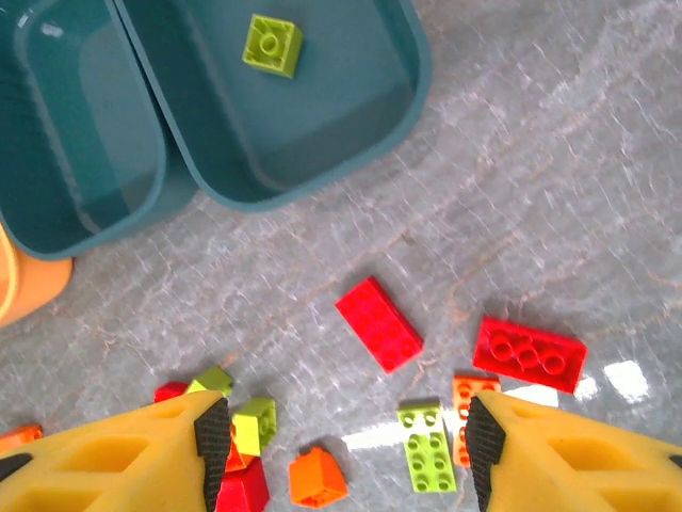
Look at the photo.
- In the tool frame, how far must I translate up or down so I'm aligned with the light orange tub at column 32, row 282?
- 9.8cm down
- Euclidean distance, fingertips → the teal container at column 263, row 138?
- 26.5cm
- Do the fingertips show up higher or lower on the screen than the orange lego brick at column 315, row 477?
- higher
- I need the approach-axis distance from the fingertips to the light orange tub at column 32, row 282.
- 22.6cm
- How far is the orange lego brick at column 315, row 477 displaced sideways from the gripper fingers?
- 2.3cm left
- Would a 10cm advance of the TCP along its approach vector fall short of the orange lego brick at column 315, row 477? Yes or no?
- yes
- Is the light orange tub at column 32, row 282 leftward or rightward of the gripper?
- left
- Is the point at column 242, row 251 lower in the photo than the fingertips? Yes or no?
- no
